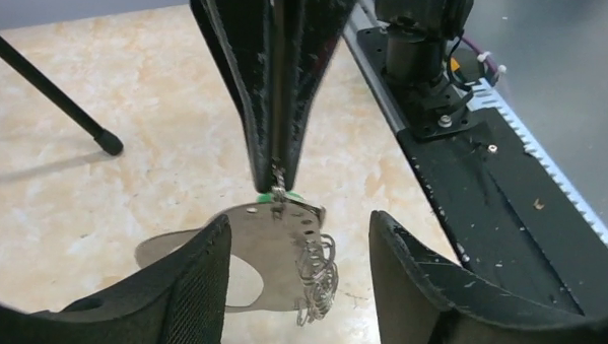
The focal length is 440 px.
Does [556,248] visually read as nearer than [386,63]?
Yes

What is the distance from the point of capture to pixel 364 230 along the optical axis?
1.241 ft

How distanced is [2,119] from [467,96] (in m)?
0.510

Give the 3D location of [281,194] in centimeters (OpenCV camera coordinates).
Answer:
(-0.8, 0.8, 15.0)

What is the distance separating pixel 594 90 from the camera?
48.4cm

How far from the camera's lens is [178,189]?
41.1 cm

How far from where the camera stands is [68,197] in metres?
0.407

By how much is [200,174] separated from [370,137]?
0.174 meters

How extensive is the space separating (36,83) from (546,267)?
45.2cm

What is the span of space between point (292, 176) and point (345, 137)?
1.005 ft

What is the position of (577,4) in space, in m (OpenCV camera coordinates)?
(0.379, -0.233, 0.600)

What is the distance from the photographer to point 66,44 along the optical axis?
0.572m

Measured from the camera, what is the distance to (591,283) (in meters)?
0.336

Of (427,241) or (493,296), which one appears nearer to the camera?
(493,296)

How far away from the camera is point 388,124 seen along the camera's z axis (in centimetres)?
46.6

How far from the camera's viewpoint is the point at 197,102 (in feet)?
1.605

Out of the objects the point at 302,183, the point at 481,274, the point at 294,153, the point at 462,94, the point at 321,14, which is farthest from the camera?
the point at 462,94

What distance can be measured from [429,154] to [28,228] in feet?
1.232

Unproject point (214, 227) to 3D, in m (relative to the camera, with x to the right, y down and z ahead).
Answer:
(-0.026, 0.016, 0.126)

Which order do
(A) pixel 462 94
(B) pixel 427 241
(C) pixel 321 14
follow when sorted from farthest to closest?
(A) pixel 462 94
(B) pixel 427 241
(C) pixel 321 14

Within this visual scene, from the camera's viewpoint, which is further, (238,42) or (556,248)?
(556,248)

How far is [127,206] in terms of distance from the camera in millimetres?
399

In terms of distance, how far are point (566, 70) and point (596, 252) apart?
0.825 feet
